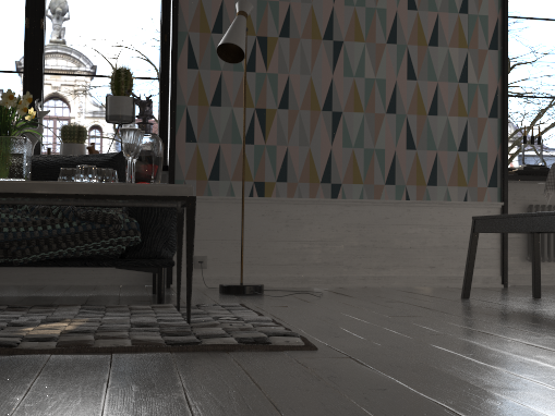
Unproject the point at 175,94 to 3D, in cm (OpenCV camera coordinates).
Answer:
(-67, -75, 636)

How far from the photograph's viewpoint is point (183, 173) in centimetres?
638

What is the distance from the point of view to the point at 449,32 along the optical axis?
669cm

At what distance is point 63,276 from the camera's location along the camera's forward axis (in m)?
6.51

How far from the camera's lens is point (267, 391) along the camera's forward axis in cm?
203

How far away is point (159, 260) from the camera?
4675mm

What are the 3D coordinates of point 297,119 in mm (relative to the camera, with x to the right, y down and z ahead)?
(134, -600, 6502)

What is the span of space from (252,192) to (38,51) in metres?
1.67

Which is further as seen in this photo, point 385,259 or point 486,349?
point 385,259

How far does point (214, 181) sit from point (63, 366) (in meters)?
4.02

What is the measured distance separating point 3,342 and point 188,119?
3.78m

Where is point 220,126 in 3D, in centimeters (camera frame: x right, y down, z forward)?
(-37, -54, 642)

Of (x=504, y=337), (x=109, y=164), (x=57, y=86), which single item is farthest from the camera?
(x=57, y=86)

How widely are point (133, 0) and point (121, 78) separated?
1260 inches

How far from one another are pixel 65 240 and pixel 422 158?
9.56ft

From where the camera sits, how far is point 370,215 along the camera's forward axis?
6555 mm

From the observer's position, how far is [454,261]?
6.64 m

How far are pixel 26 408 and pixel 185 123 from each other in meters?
4.65

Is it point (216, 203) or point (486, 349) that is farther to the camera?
point (216, 203)

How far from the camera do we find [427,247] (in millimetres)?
6608

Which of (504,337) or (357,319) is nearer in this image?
(504,337)

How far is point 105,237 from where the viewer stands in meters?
4.57

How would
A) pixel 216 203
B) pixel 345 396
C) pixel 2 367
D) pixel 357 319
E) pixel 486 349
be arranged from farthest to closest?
pixel 216 203, pixel 357 319, pixel 486 349, pixel 2 367, pixel 345 396
